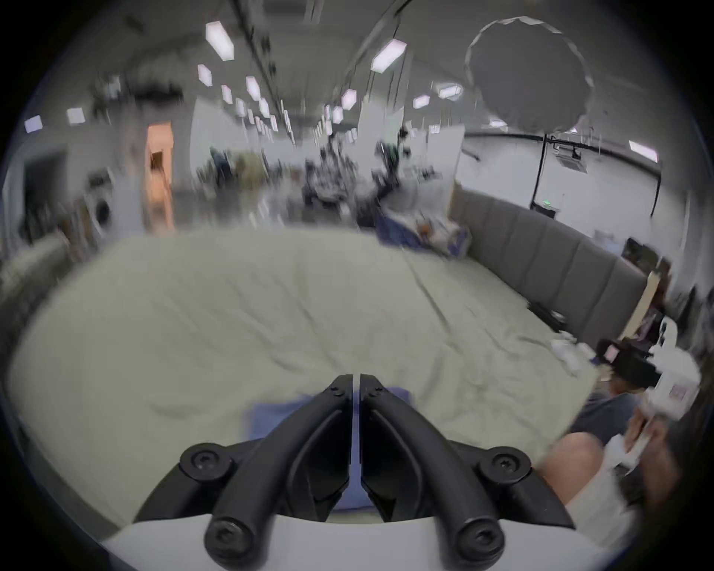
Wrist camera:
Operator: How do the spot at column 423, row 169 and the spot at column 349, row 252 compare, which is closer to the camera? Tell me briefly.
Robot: The spot at column 349, row 252 is closer to the camera.
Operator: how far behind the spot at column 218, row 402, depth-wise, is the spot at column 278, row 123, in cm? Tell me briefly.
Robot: Around 513.9 cm deeper.
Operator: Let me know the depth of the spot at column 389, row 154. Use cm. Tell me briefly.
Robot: Roughly 237.4 cm.
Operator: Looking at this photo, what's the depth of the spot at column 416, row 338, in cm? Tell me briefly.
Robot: Somewhere near 43.5 cm.
